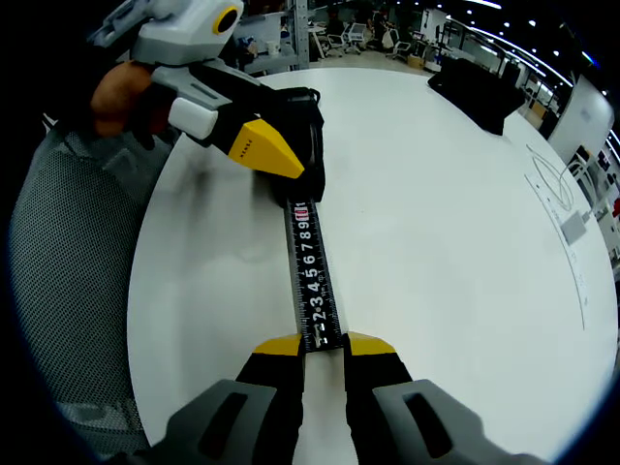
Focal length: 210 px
The camera depth at the tape measure case at 303,109 is 4.8in.
Looking through the camera, pixel 327,393 is about 4.1in away.
The Euclidean distance from the tape measure case at 303,109 to pixel 461,350 measures 8.3in.
The nearer to the camera, of pixel 351,93 and pixel 461,350, is pixel 461,350.
From the look of it, pixel 279,253 is 6.1in from the camera.
